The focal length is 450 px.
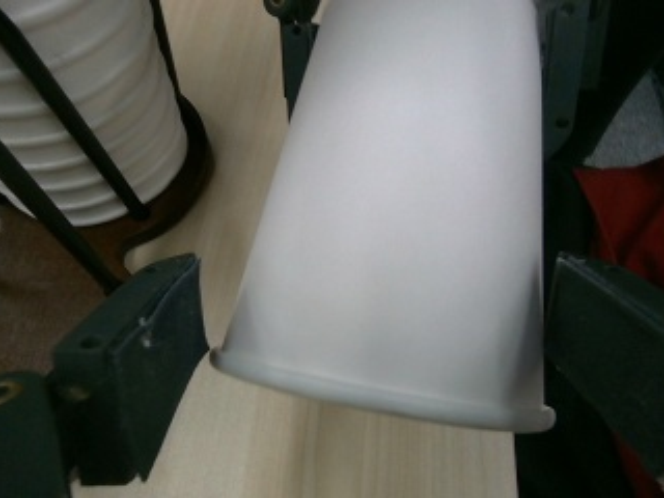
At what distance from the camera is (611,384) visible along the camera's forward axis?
0.245 feet

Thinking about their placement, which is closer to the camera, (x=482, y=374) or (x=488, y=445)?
(x=482, y=374)

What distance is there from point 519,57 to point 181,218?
17.2cm

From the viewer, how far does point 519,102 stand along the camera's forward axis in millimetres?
100

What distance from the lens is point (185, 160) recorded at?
8.81 inches

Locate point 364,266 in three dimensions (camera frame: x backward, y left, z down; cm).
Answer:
(-7.6, -0.5, 0.3)

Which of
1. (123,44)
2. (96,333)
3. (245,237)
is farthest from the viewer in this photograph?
(245,237)

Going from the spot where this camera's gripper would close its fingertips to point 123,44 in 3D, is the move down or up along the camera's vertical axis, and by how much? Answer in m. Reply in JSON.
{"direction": "up", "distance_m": 0.076}

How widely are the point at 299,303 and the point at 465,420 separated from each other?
33 millimetres

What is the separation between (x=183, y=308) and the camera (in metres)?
0.088

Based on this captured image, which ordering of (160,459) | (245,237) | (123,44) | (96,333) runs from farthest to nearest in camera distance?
(245,237) > (160,459) > (123,44) > (96,333)

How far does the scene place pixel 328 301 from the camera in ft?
0.252

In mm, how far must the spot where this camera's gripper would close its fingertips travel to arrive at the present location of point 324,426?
98

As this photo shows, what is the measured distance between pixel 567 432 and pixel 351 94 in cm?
23.0

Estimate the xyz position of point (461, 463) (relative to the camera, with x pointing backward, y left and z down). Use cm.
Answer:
(-18.4, -5.3, 8.8)

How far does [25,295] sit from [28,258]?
0.018 metres

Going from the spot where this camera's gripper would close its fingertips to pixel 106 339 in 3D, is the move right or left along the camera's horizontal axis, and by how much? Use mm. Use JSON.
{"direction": "left", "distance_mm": 42}

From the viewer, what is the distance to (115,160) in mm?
178

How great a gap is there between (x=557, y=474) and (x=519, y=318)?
0.206m

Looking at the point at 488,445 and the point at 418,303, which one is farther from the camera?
the point at 488,445

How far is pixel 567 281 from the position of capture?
85mm

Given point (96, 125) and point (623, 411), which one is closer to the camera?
point (623, 411)

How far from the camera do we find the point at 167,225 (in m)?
0.215

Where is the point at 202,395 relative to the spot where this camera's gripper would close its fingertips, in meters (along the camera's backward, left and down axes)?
(-0.072, 0.063, 0.053)

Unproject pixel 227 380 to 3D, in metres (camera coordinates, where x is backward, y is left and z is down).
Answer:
(-0.190, 0.044, 0.056)

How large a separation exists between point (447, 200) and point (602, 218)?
0.265 metres

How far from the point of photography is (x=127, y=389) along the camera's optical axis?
0.216 ft
